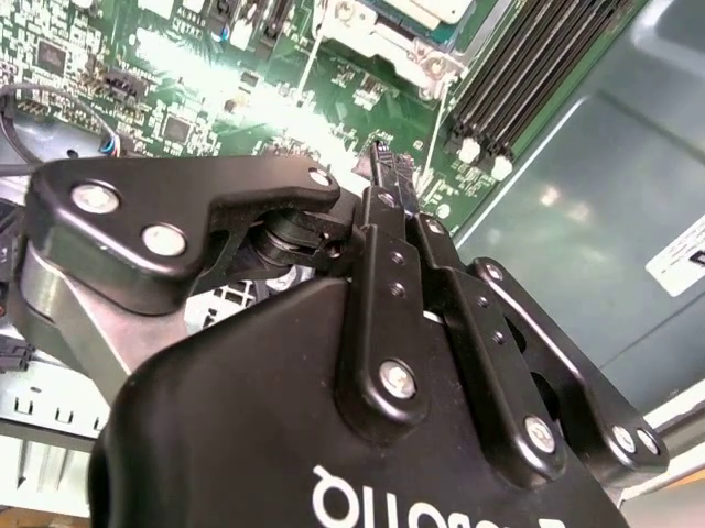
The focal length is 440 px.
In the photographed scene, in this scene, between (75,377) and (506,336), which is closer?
(506,336)

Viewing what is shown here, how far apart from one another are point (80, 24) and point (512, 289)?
8.11 inches

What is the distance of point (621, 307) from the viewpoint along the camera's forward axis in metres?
0.149

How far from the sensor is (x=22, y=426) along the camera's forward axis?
8.97 inches

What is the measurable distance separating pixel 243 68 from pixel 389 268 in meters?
0.150

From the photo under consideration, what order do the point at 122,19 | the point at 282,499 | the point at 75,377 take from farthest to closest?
the point at 75,377, the point at 122,19, the point at 282,499

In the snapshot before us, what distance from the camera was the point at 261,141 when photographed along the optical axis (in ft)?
0.727

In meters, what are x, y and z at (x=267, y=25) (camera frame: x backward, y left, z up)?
(-0.181, 0.035, 0.099)

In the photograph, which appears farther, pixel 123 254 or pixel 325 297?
pixel 325 297

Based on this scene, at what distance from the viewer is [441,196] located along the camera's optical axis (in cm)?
24.5

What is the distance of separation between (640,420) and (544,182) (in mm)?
136

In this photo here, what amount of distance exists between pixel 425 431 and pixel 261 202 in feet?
0.198

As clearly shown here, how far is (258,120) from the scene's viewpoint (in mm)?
215

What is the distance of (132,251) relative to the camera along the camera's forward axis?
6.8 cm

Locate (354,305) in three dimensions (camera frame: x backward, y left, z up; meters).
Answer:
(-0.084, -0.001, -0.008)

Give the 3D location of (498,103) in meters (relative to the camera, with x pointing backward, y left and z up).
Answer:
(-0.210, -0.072, 0.076)

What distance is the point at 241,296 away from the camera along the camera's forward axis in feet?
0.672

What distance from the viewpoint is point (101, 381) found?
0.071 metres

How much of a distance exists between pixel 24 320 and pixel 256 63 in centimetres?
15.6

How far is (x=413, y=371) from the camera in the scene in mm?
72

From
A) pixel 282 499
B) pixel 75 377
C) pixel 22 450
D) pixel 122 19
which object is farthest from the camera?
pixel 22 450

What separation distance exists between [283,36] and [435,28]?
0.218ft
